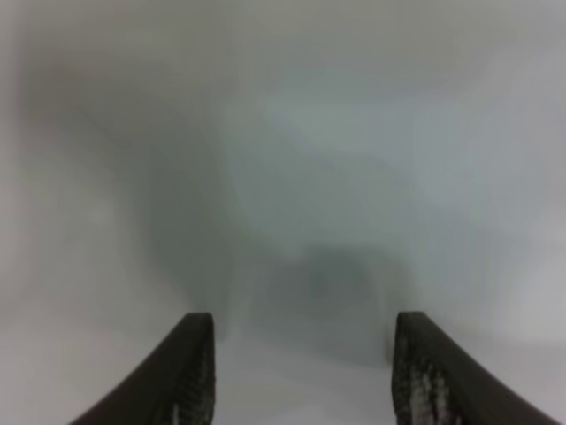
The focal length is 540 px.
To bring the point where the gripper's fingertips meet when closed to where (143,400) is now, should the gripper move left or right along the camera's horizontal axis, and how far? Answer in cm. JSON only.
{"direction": "left", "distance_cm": 2.4}

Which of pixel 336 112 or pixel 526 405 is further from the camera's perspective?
pixel 336 112

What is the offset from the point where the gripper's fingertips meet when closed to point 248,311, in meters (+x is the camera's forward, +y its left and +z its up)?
(0.010, 0.011, 0.006)

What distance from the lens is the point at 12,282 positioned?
0.135 meters

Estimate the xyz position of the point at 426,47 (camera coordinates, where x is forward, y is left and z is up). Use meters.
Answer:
(0.123, -0.032, 0.038)

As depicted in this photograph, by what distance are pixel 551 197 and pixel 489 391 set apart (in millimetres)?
57

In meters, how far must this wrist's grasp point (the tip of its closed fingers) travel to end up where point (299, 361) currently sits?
0.011

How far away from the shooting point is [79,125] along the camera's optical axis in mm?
131

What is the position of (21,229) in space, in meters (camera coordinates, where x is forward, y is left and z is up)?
(0.134, 0.065, -0.004)

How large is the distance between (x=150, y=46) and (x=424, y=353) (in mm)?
92

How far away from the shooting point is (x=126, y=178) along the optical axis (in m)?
0.131

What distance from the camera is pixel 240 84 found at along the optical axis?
128 mm

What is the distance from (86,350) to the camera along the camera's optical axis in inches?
5.27

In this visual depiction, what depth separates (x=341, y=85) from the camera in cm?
12.5

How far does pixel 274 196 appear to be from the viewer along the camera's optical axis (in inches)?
5.05

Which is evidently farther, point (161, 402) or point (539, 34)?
point (539, 34)

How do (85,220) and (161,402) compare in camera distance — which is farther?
(85,220)

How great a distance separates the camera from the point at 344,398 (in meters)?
0.129

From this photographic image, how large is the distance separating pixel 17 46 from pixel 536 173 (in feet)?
0.414

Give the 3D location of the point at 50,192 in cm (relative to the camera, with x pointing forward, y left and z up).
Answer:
(13.3, 5.7, 0.5)

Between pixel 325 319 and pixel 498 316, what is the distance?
40 mm

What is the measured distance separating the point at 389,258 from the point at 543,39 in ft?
0.195

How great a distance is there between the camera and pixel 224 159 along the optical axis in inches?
5.07

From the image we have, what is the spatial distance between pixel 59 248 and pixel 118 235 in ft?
0.050
